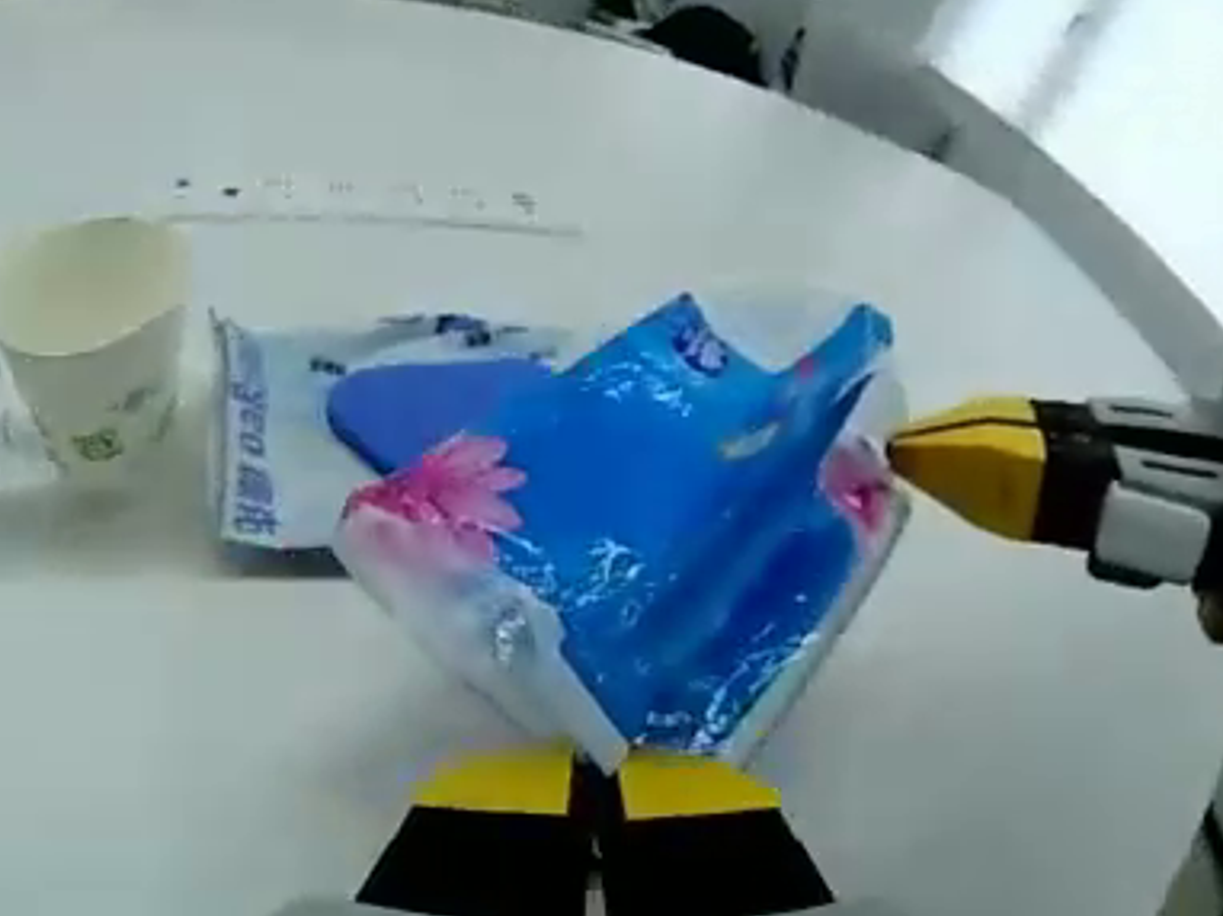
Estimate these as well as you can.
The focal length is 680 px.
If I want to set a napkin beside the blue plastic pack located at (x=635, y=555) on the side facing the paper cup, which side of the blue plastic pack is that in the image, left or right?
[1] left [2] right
1
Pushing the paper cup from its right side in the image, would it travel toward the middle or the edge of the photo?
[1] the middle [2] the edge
2
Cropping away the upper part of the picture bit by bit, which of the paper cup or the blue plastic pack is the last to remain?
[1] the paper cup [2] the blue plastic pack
2
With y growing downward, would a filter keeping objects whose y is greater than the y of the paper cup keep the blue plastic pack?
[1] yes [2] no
1
